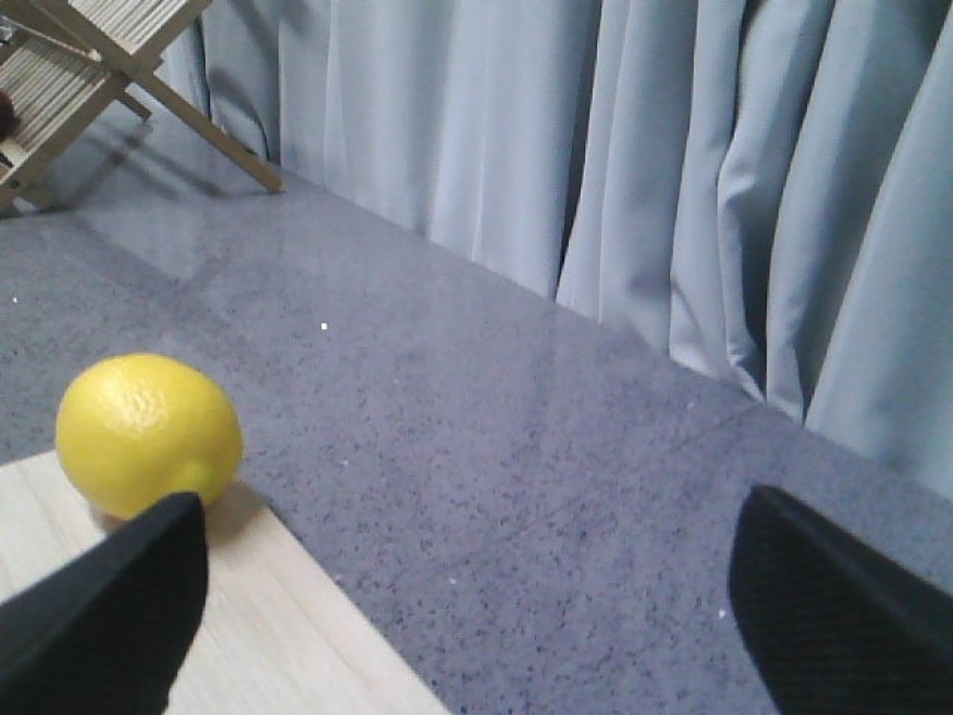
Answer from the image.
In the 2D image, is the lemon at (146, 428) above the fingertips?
Yes
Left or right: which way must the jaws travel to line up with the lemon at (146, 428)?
Left
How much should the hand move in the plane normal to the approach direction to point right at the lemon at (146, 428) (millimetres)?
126 mm left / 58 mm down
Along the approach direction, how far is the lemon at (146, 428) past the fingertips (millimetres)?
153 mm
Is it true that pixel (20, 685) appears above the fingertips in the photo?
No
